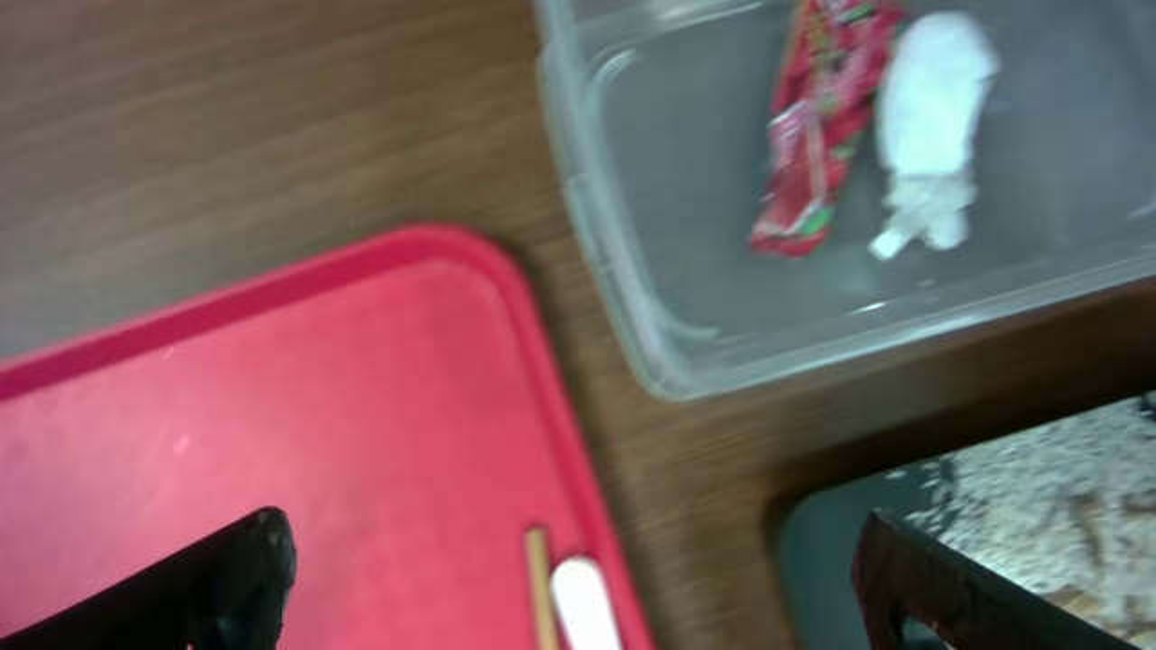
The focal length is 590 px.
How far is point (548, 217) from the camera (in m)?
0.286
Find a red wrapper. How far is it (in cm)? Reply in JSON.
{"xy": [844, 29], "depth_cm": 27.5}
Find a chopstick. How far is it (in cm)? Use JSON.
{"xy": [535, 535], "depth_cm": 26.4}
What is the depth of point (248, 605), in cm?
8.3
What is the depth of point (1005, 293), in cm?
28.0
